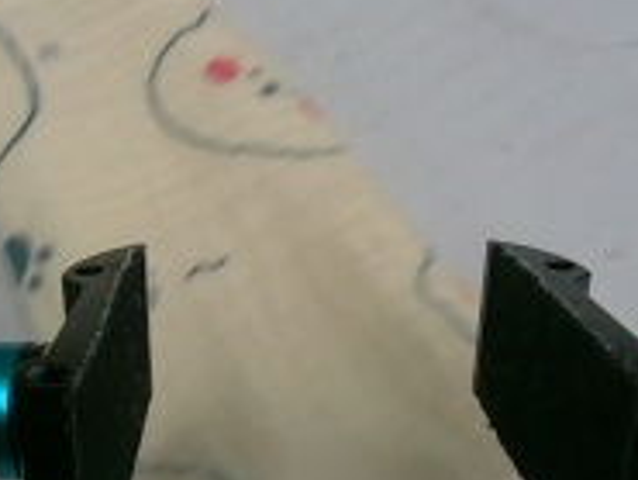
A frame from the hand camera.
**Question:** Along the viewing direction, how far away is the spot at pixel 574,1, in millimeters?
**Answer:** 210 millimeters

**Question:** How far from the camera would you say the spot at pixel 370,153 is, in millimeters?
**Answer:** 177 millimeters

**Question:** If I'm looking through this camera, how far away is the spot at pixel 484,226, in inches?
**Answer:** 6 inches

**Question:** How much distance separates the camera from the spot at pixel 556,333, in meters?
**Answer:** 0.08 meters

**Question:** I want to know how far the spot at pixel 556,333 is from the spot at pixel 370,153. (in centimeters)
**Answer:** 10 centimeters

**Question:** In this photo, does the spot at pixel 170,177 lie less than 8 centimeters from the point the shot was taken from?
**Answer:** no

